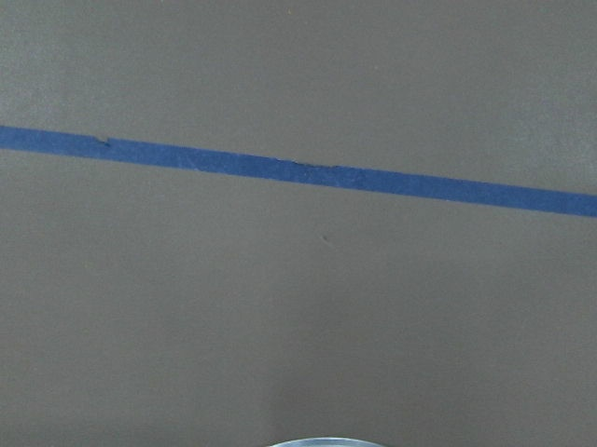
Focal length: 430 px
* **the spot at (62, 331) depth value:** 7 in
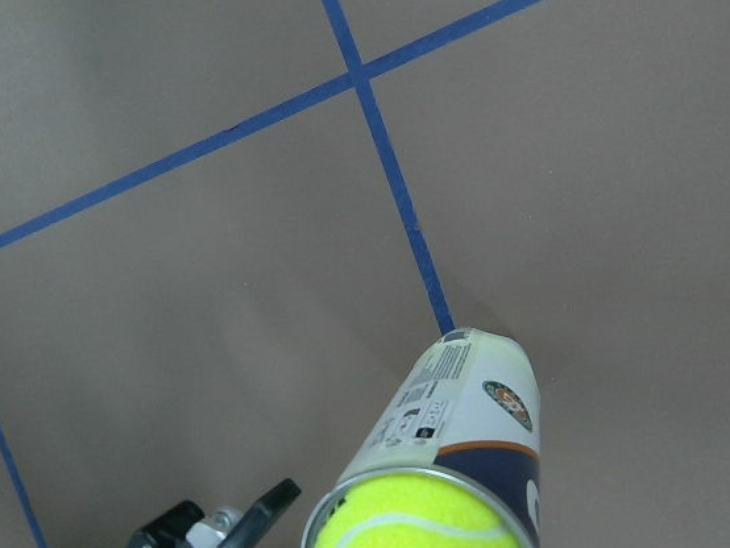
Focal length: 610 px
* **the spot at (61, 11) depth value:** 17 in
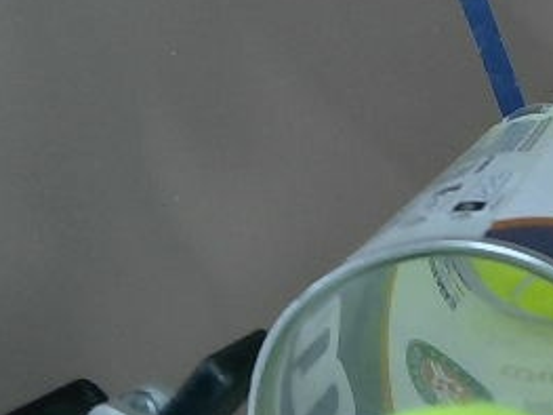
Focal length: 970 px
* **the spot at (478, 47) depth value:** 14 in
